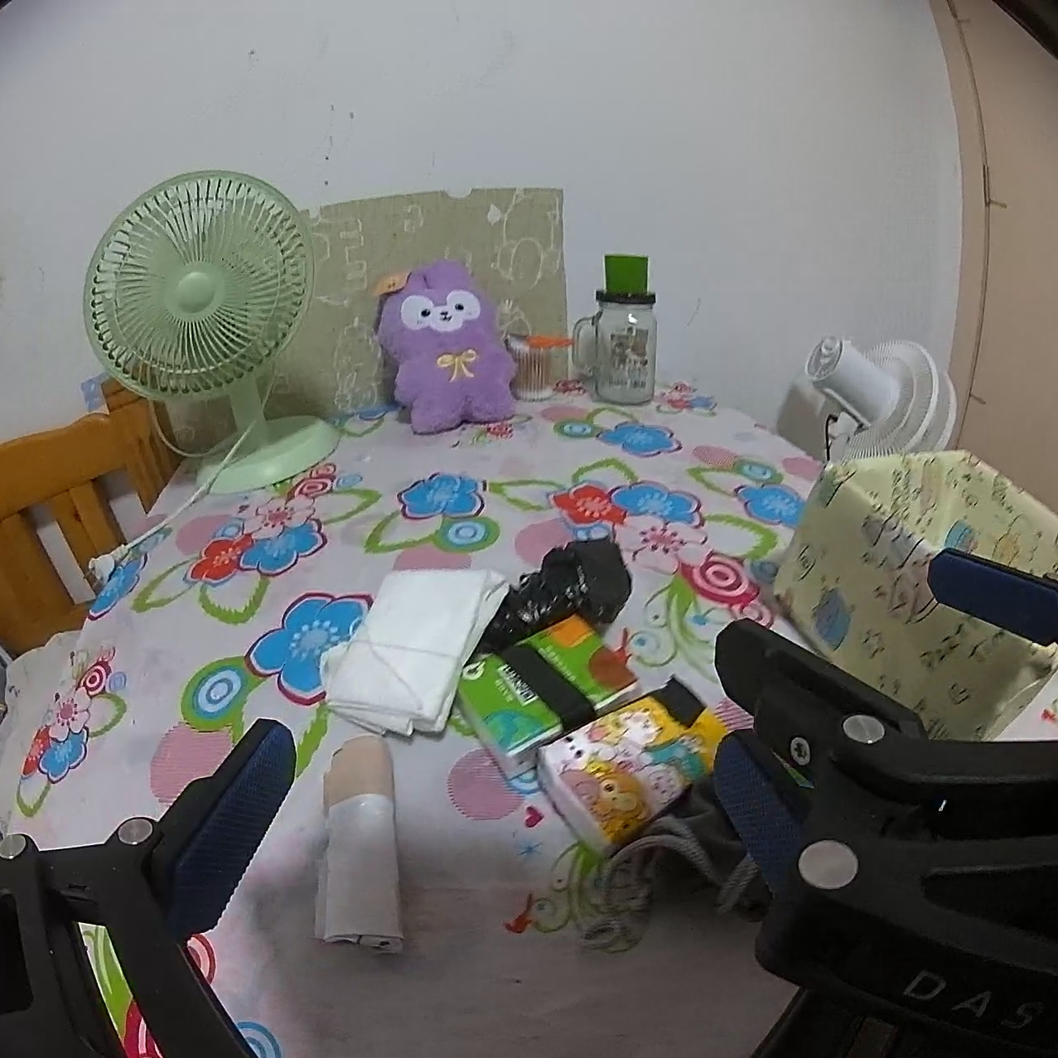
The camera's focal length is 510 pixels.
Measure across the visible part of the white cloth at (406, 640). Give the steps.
Real span ≈ 8.6 cm
Opposite edges: (366, 727), (439, 570)
Span in the image = √((439 − 366)² + (727 − 570)²) = 173 px
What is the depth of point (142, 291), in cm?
29.5
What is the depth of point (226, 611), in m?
0.32
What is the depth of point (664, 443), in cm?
48.8
